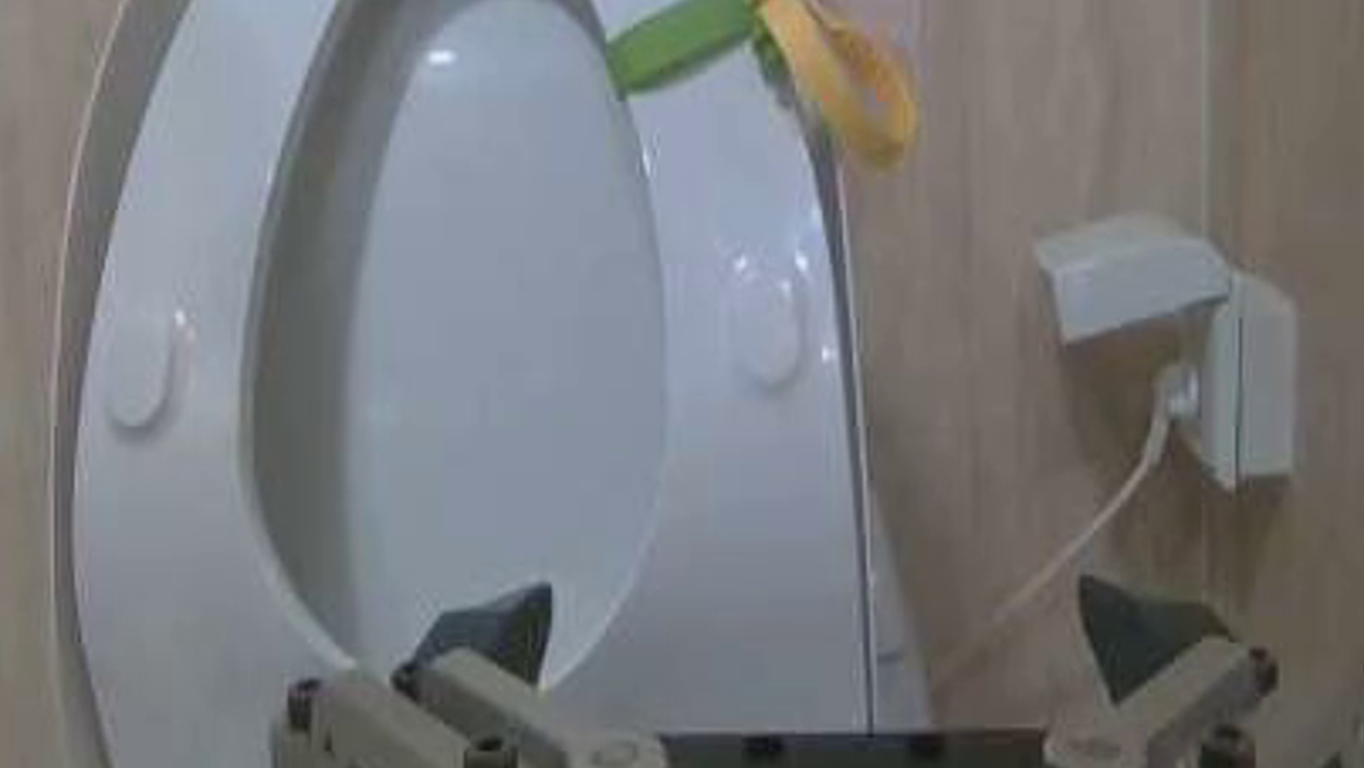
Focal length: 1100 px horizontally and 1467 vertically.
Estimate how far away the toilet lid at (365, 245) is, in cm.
54.6
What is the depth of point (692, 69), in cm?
53.4
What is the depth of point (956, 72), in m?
0.859
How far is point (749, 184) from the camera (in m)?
0.520
